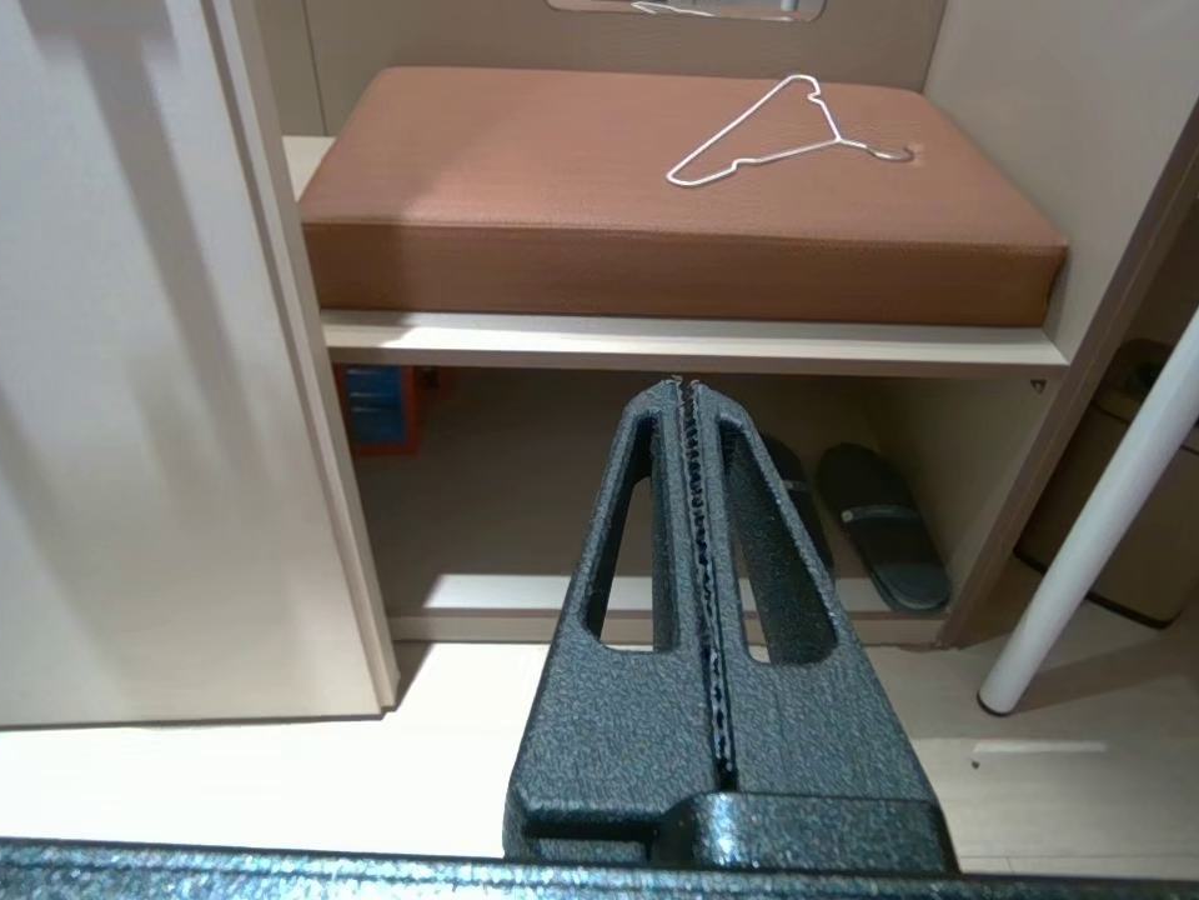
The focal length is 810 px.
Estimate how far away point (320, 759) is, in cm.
85.9
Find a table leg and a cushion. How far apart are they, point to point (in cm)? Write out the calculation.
Table leg: at (1188, 375), depth ≈ 63.2 cm
Cushion: at (576, 214), depth ≈ 70.3 cm
Gap in the image plane ≈ 50.6 cm
Depth gap = 70.3 - 63.2 = 7.1 cm
Straight-line distance = √(gap in the image plane² + depth gap²) = √(50.6² + 7.1²) = 51.1 cm
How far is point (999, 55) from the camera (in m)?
0.86
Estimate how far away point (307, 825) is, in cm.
80.7
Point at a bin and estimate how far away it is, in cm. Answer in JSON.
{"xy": [1188, 486], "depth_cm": 91.3}
